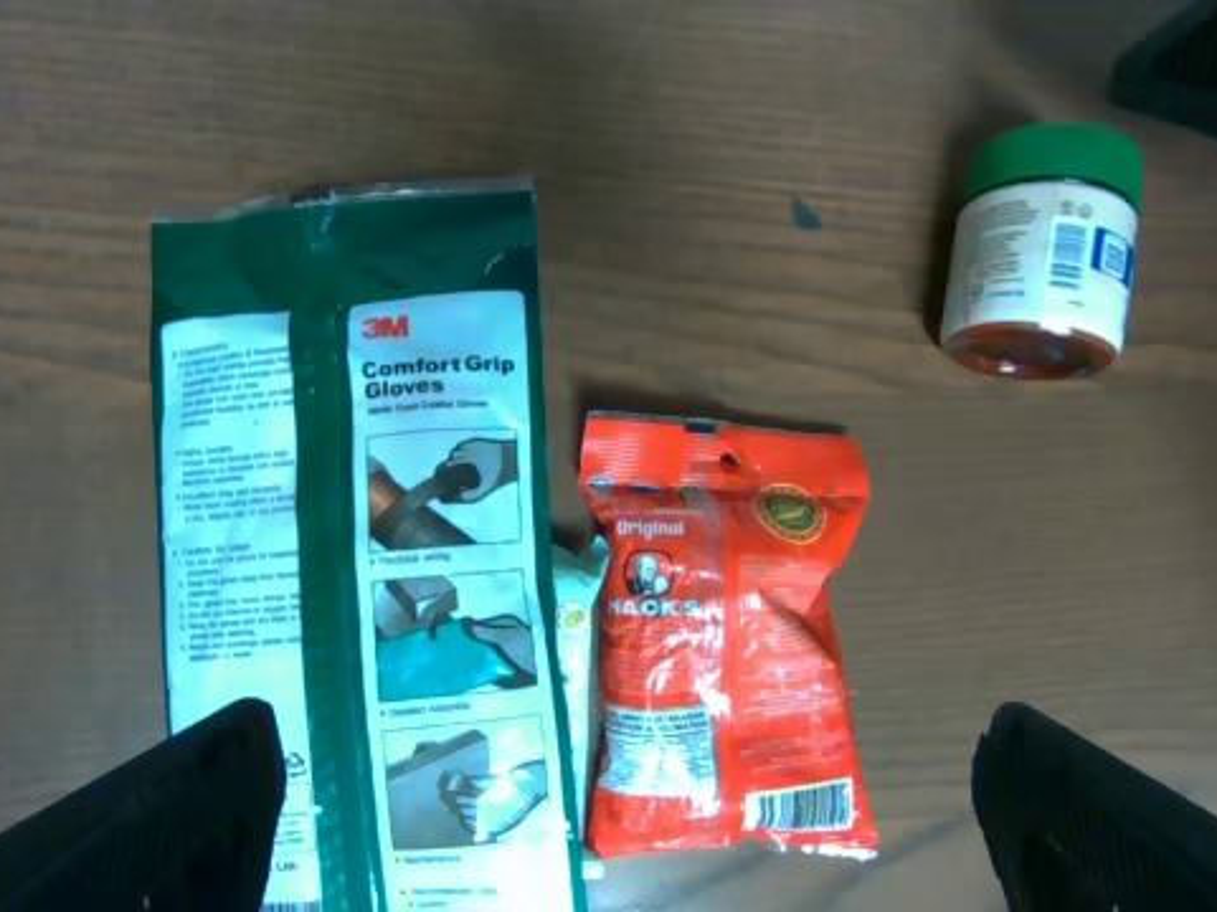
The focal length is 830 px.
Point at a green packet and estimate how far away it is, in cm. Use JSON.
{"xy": [346, 302], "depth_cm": 28.2}
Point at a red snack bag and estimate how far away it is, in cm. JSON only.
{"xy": [728, 505], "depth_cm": 30.1}
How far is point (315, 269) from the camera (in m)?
0.286
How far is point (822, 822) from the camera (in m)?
0.302
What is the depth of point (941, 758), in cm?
34.3
